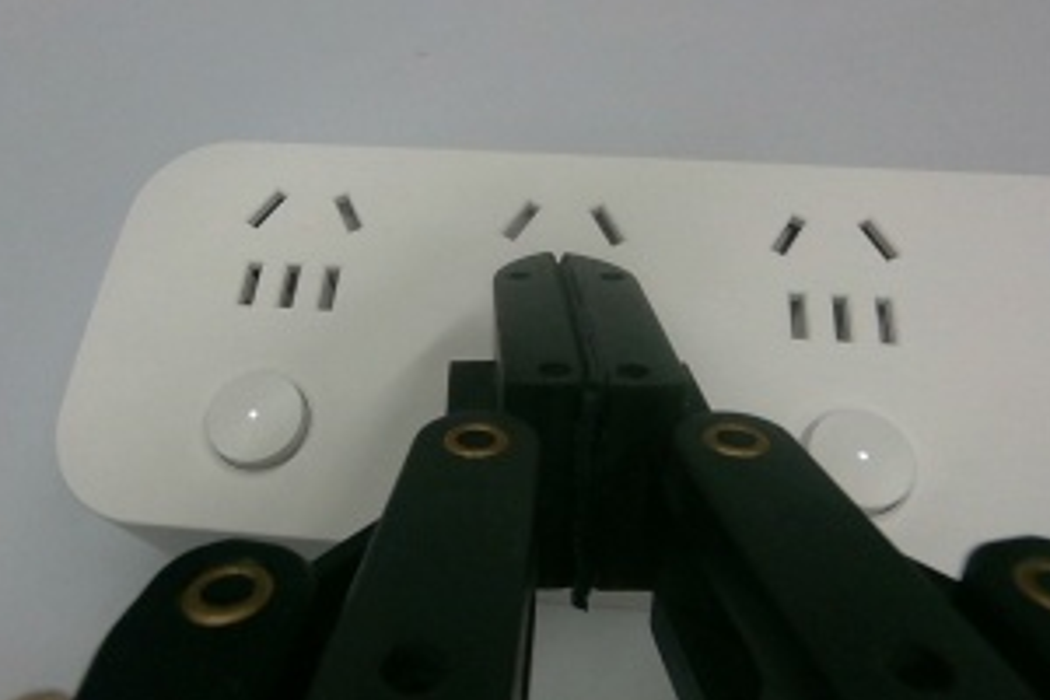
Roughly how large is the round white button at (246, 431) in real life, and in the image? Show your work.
True size ≈ 1.4 cm
Opposite edges: (220, 458), (292, 386)
Apparent size = √((292 − 220)² + (458 − 386)²) = 102 px
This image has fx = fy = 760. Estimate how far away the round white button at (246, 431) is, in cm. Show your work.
Distance from the camera = focal length × true size / apparent size = 760 × 1.4 / 102 = 10.4 cm
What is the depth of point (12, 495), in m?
0.14
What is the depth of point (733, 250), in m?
0.12
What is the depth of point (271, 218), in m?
0.12
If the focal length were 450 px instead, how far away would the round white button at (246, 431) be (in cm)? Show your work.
Distance from the camera = focal length × true size / apparent size = 450 × 1.4 / 102 = 6.2 cm
